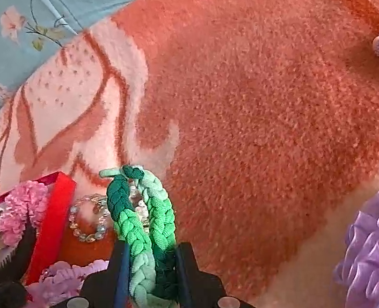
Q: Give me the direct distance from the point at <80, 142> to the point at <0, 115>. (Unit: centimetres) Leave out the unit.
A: 32.1
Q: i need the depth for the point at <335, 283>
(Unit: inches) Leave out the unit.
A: 4.7
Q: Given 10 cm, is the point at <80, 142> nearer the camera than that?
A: no
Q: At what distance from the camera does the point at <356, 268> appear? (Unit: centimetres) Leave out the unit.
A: 9.5
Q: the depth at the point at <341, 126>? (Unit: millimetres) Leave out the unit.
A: 166
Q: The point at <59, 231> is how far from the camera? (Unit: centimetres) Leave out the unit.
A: 28.1
